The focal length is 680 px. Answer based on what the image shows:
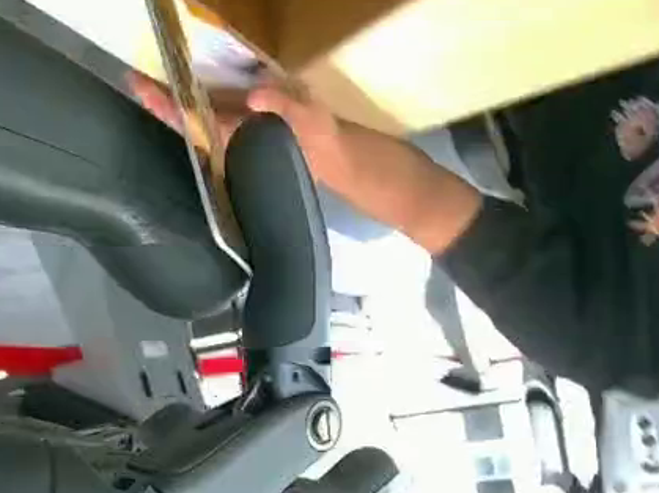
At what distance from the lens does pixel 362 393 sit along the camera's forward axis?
5254 mm

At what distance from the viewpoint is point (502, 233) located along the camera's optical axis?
0.760 m

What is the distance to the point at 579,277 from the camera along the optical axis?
77.7 cm

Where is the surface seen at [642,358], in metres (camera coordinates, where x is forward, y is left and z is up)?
(0.765, -0.335, -0.123)

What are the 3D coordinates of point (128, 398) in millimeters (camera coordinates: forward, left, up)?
(1057, 326, -245)

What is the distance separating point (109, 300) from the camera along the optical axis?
1.130m

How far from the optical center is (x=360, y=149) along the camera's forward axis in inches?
25.55

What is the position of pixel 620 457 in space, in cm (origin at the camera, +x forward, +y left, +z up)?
(167.5, -69.4, -51.2)

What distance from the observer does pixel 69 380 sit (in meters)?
1.104

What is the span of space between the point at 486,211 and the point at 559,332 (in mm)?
158

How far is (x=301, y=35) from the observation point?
26.1 centimetres

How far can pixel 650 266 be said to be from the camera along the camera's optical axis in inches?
30.21

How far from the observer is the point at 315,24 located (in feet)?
0.849
